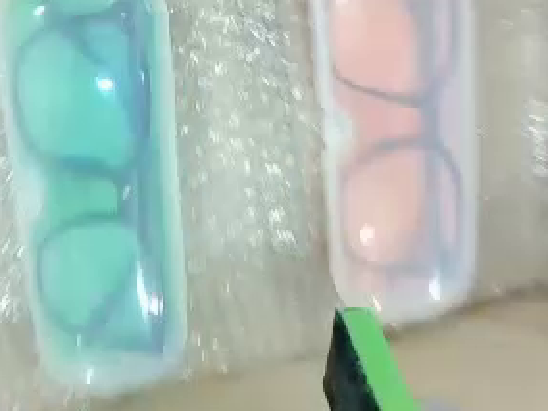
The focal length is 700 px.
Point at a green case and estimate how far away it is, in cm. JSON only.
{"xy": [91, 179], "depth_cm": 24.7}
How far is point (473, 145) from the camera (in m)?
0.256
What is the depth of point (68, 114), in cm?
24.2
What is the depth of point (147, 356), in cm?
28.0
